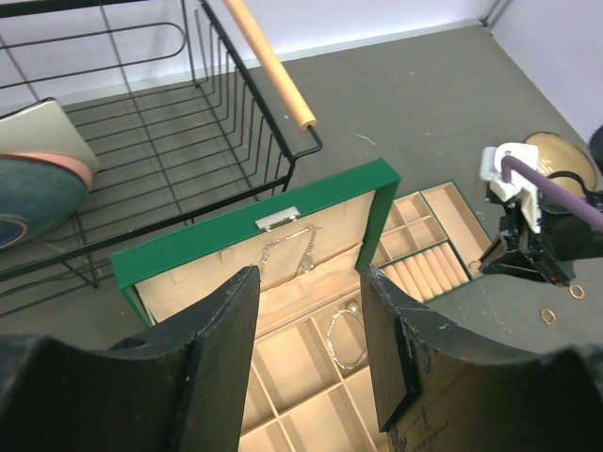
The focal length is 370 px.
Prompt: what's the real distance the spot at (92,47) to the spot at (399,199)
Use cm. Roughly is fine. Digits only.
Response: 47

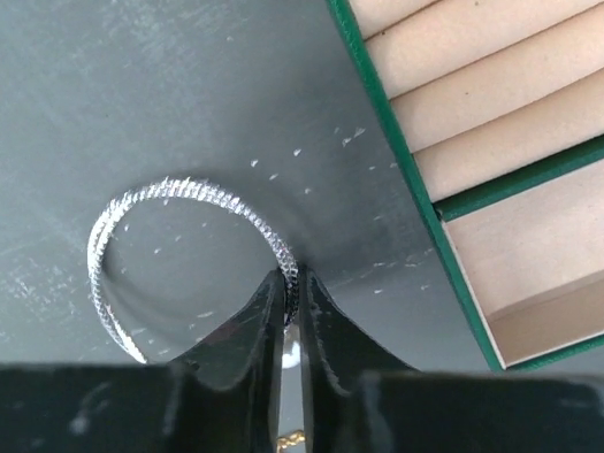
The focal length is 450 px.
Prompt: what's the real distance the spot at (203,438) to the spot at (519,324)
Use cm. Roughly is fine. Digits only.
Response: 15

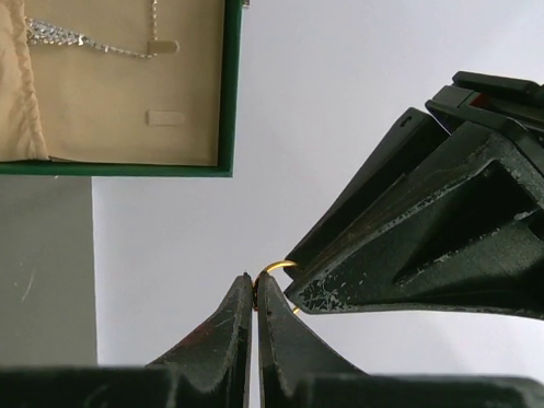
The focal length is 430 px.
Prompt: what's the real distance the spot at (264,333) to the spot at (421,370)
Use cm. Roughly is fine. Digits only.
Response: 78

